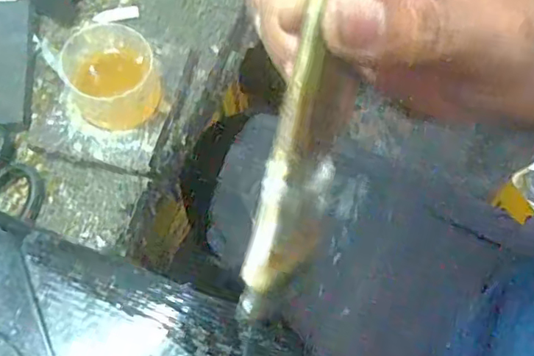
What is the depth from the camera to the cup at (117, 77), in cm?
44.2
